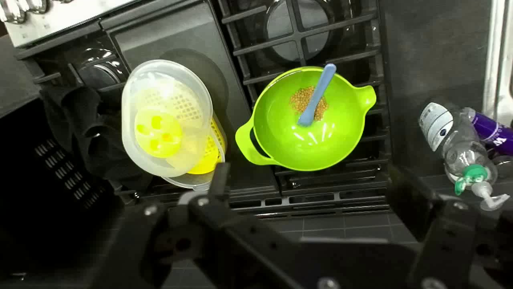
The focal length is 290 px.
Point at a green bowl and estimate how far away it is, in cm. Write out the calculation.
Pixel: (340, 128)
Opposite edges: (281, 166), (335, 71)
Span in the image = sqrt((335 - 281)^2 + (166 - 71)^2) = 109 px
Actual span ≈ 18.6 cm
Distance = focal length * actual span / span in the image = 290 * 18.6 / 109 = 49.5 cm
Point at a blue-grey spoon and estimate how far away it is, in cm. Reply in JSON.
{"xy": [318, 96], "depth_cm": 49.0}
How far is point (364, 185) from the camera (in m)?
0.653
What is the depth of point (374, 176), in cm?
64.2
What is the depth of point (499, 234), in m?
0.111
